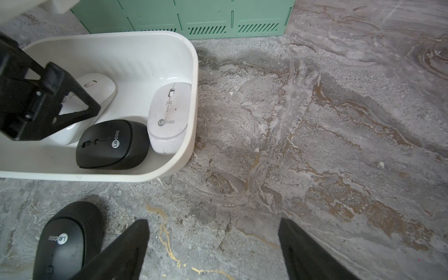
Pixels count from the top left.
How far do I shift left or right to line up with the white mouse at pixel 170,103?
Left 59mm.
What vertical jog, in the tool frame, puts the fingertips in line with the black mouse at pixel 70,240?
Down 75mm.
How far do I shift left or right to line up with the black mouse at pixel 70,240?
Left 151mm.
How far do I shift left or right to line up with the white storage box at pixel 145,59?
Left 102mm.
